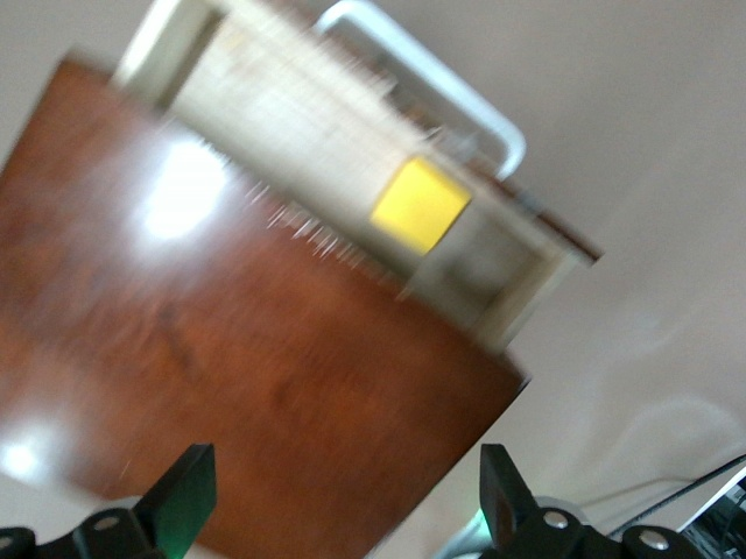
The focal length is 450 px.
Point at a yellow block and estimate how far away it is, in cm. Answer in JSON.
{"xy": [423, 200], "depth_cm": 32.1}
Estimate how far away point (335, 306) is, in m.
0.296
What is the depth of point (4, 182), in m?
0.261
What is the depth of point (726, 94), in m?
0.467
